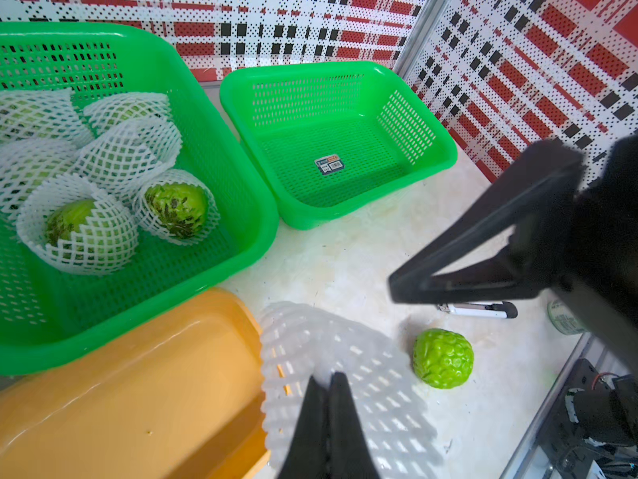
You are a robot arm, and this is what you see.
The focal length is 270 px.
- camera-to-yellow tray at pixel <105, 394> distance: 0.27 m
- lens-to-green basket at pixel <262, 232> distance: 0.30 m
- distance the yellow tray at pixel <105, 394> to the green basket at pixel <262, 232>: 0.21 m
